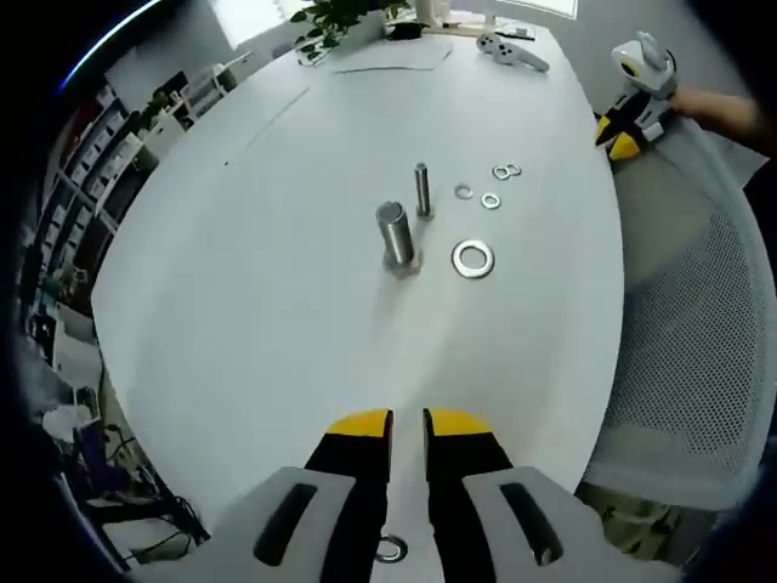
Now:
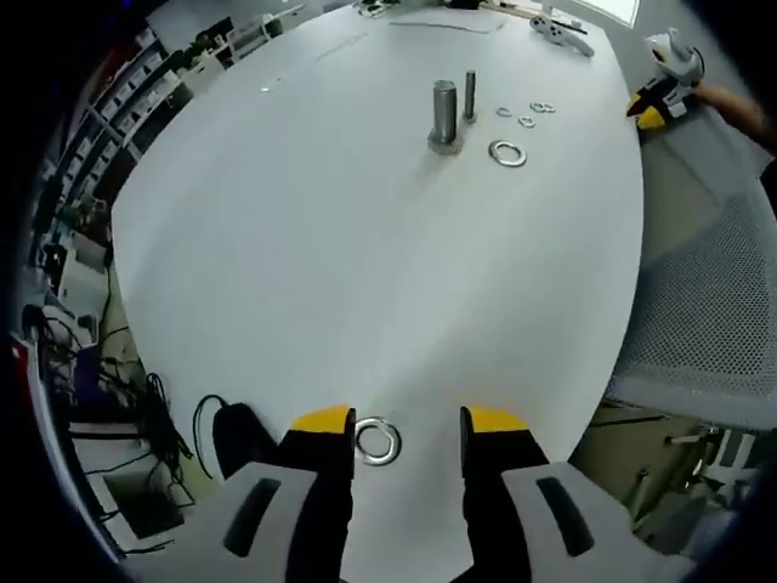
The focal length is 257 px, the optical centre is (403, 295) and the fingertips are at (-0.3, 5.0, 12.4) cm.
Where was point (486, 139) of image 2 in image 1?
[447, 242]
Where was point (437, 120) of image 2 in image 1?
[390, 250]
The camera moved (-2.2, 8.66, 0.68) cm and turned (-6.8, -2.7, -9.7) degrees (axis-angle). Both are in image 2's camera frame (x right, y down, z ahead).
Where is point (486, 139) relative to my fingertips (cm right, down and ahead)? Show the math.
Same point in image 1: (447, 242)
Lens distortion: too large to triangulate
Depth by eye ≈ 20.7 cm
Right of the camera ≈ 8.1 cm
Down from the camera ≈ -15.2 cm
Offset = (right, down, depth) − fingertips = (8.1, -15.2, 20.7) − (-0.3, 5.0, 12.4) = (8.4, -20.2, 8.3) cm
Would closing now pinch that exact spot? no
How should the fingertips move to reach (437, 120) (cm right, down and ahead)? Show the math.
Same point in image 1: (390, 250)
Lens distortion: too large to triangulate
Depth by eye ≈ 17.5 cm
Right of the camera ≈ 2.8 cm
Down from the camera ≈ -14.4 cm
Offset = (right, down, depth) − fingertips = (2.8, -14.4, 17.5) − (-0.3, 5.0, 12.4) = (3.1, -19.4, 5.1) cm
Would closing now pinch that exact spot? no
